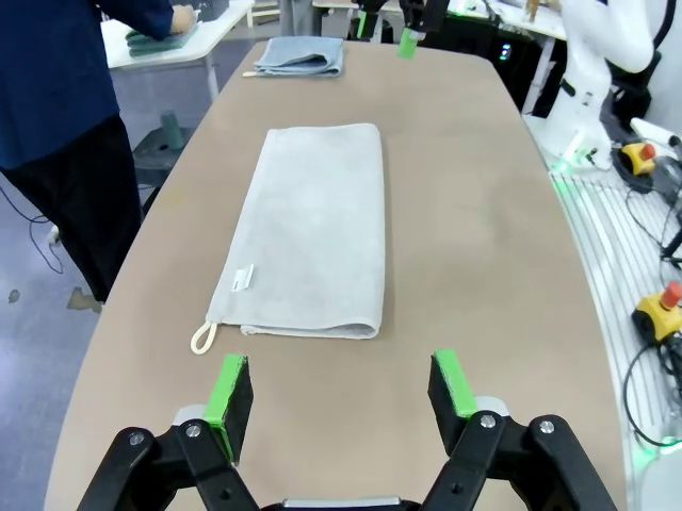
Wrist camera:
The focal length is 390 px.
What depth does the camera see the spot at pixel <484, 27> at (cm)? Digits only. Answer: 153.0
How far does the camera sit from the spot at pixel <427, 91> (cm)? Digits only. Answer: 71.1
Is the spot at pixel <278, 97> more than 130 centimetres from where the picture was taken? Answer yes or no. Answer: no
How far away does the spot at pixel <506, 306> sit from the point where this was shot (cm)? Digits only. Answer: 41.4
